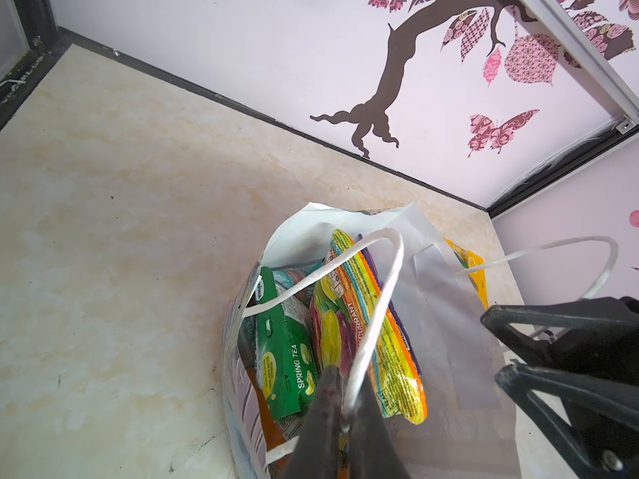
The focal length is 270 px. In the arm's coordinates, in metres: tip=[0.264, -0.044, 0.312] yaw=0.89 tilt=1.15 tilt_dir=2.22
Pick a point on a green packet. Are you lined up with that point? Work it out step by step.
Green packet: pixel (286, 368)
Going straight down, the gripper lands at: (251, 409)
Error right in the picture ≈ 0.020 m
Error up in the picture ≈ 0.025 m
Picture right, in the arm's axes = (cos(yaw), sin(yaw)) = (cos(0.89), sin(0.89)) = (0.629, 0.777)
Picture up, in the arm's axes = (-sin(yaw), cos(yaw)) = (-0.777, 0.629)
Move = error right × picture right + error up × picture up = 0.020 × (0.629, 0.777) + 0.025 × (-0.777, 0.629) = (-0.007, 0.031) m
New position = tip + move = (0.264, -0.044) + (-0.007, 0.031) = (0.257, -0.013) m
Distance to move = √((-0.007)² + 0.031²) = 0.032 m
Lined up (within 0.02 m)? 0.032 ≥ 0.02, so no
